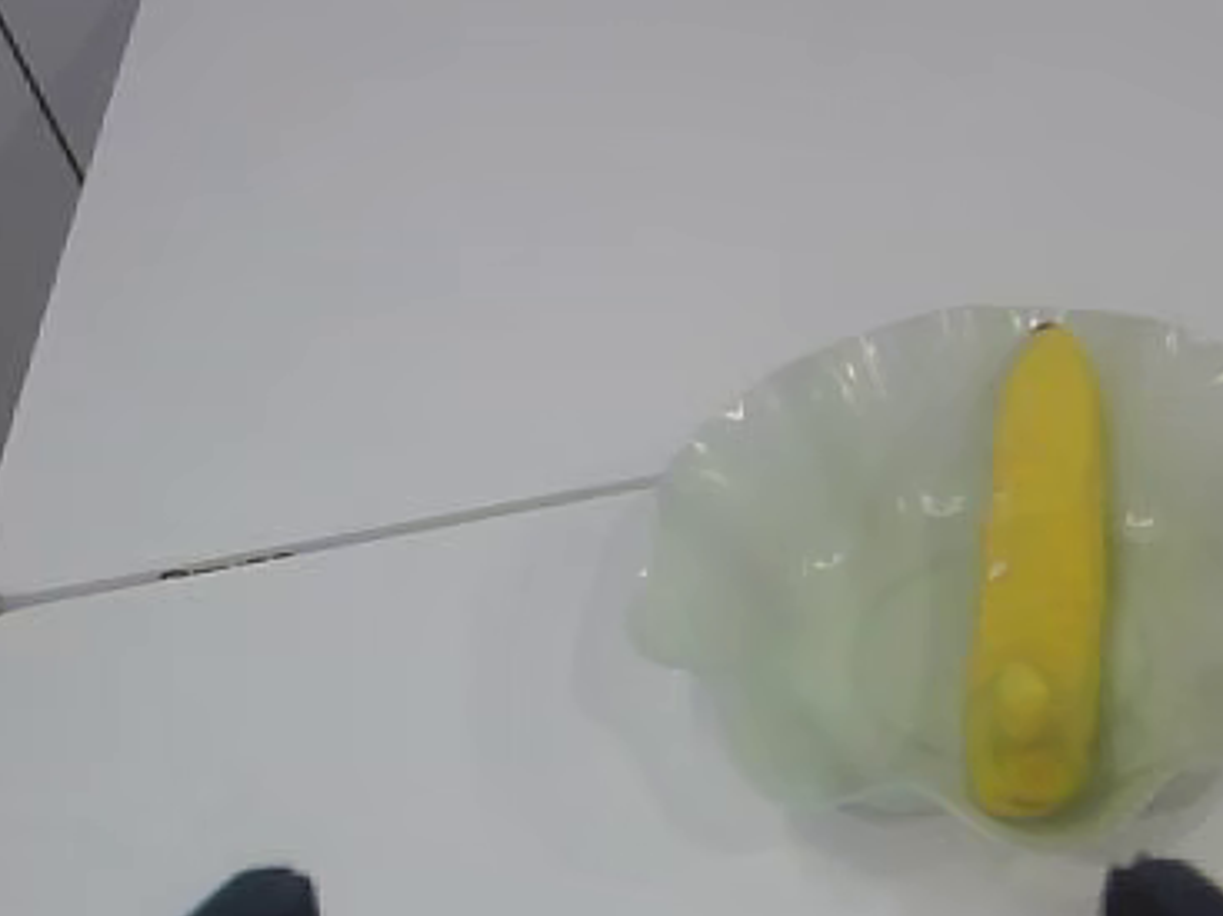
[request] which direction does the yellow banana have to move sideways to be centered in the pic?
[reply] left
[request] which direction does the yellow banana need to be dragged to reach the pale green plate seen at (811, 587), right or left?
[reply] left
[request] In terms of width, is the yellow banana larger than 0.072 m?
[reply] No
